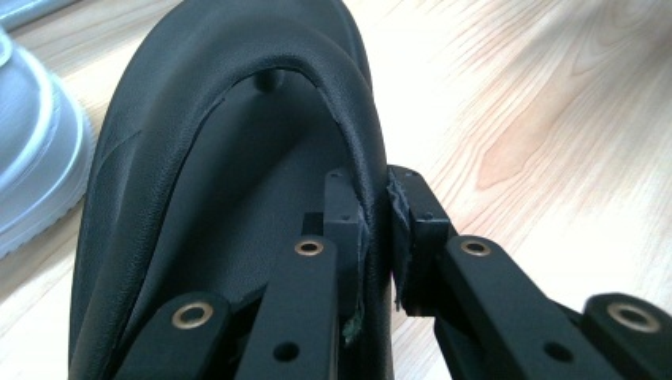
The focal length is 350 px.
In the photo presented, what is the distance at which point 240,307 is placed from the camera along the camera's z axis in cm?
6.4

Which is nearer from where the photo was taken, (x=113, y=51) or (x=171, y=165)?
(x=171, y=165)

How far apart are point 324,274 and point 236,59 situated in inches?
2.47

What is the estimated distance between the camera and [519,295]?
5.9 cm

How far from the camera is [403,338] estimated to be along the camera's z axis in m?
0.157

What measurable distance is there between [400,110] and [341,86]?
11.9 centimetres

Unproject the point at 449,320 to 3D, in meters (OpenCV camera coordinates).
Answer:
(0.024, 0.028, 0.073)

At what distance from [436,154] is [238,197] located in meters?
0.117

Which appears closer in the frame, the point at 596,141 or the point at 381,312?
the point at 381,312

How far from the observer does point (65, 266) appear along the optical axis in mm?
143

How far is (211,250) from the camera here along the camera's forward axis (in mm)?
125

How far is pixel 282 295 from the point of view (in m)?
0.060

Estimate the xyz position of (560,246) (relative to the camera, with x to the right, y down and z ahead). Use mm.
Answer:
(124, 31, 189)

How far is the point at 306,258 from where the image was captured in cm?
6.9

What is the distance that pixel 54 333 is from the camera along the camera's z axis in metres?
0.135

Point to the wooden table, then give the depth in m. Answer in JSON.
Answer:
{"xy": [555, 119], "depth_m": 0.223}

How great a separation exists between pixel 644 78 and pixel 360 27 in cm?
21.5

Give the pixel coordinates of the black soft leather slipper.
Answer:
(230, 125)

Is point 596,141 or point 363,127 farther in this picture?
point 596,141
